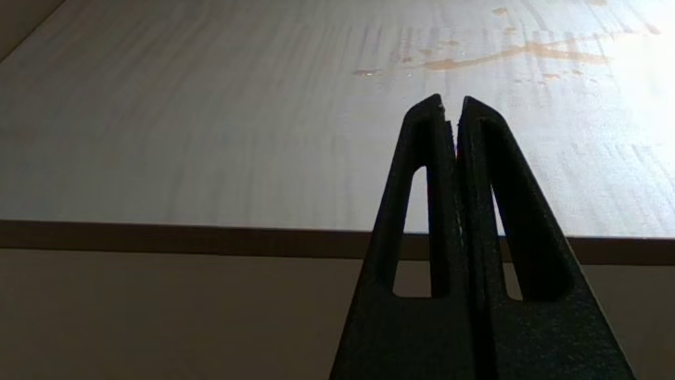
the point at (305, 257) vs the point at (342, 68) nearer:
the point at (305, 257)
the point at (581, 119) ↔ the point at (569, 15) distance:
12 centimetres
camera depth of the point at (472, 30):
39 centimetres
